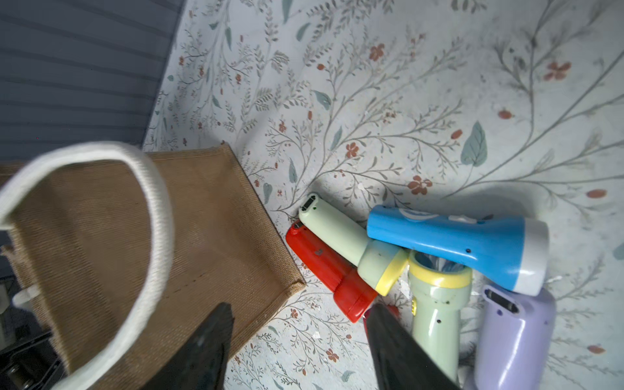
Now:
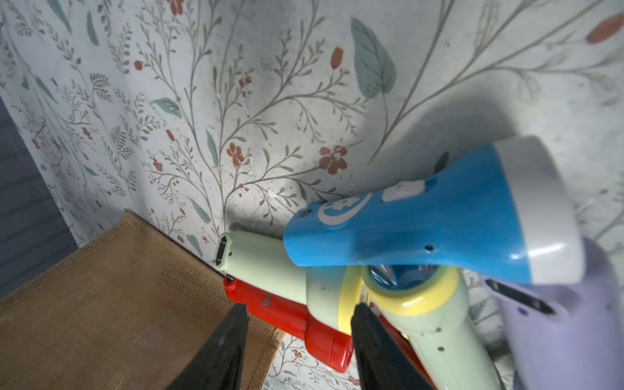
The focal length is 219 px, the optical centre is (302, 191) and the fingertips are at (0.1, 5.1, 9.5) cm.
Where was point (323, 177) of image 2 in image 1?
[406, 193]
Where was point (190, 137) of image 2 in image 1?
[324, 124]
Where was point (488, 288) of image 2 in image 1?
[483, 297]
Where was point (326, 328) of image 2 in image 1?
[359, 287]
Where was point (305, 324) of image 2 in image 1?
[340, 281]
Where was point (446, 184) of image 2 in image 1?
[490, 226]
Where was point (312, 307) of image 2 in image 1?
[362, 266]
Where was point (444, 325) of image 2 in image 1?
[452, 301]
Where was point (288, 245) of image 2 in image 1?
[372, 219]
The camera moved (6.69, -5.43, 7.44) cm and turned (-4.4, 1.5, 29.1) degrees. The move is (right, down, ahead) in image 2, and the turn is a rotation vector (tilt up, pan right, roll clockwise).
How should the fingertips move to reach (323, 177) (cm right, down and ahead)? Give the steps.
In image 1: (406, 193)
Lens distortion: small
With the camera's turn undone = (406, 193) rotated by (4.4, -1.5, -29.1) degrees = (384, 127)
Shift in x = 384 - 323 = 61 px
Pixels from centre = 384 - 302 = 82 px
Depth = (focal length * move right - pixels from centre * move ahead) / shift = (219 * 6.69 - 82 * 7.44) / 61 = (1465.11 - 610.08) / 61 = 855.03 / 61 = 14.0 cm
Right of the camera = (x - centre x) * depth / focal length = (323 - 302) * 14.0 / 219 = 1.3 cm
Down from the camera = (y - centre y) * depth / focal length = (177 - 191) * 14.0 / 219 = -0.9 cm
From the fingertips = (right, down, depth) - fingertips = (1.3, -0.9, 14.0) - (0.1, 5.1, 9.5) = (1.2, -6.0, 4.5) cm
Between the fingers? no
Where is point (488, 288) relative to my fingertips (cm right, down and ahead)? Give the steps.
In image 1: (483, 297)
Lens distortion: small
With the camera's turn undone = (483, 297) rotated by (4.4, -1.5, -29.1) degrees = (494, 181)
Shift in y = 181 - 288 = -107 px
Pixels from centre = 181 - 191 = -10 px
Depth = (focal length * move down - pixels from centre * move ahead) / shift = (219 * (-5.43) - (-10) * 7.44) / (-107) = (-1189.17 - (-74.4)) / (-107) = -1114.77 / (-107) = 10.4 cm
Right of the camera ≈ 8.9 cm
Down from the camera ≈ 4.3 cm
From the fingertips = (right, down, depth) - fingertips = (8.9, 4.3, 10.4) - (0.1, 5.1, 9.5) = (8.8, -0.8, 0.9) cm
Between the fingers? no
